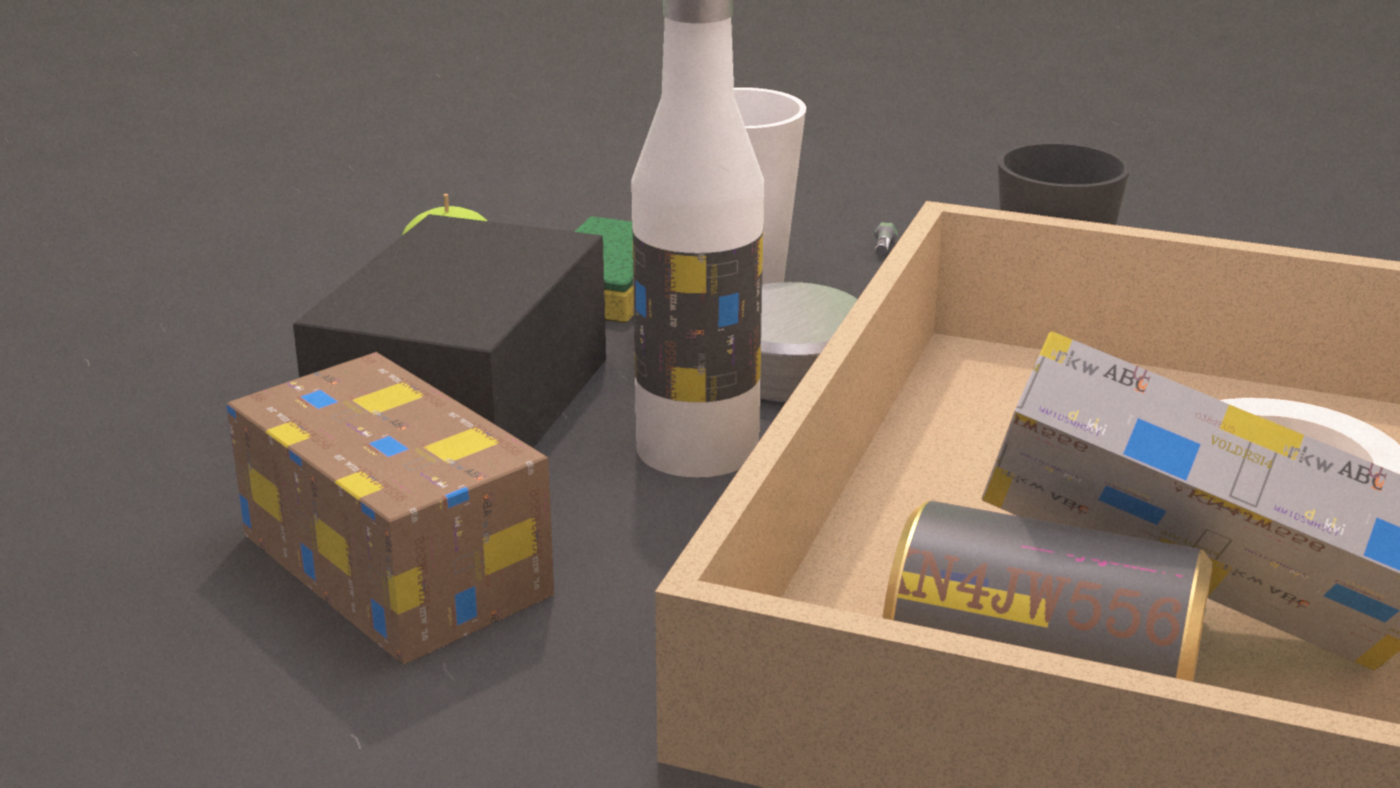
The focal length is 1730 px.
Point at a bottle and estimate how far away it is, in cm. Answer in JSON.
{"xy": [697, 258], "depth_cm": 77.0}
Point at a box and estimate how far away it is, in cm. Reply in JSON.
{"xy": [474, 317], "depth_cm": 80.8}
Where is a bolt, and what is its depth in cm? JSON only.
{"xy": [884, 237], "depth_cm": 106.1}
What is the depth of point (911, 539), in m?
0.634
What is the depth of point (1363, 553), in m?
0.606
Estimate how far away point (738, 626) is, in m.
0.596
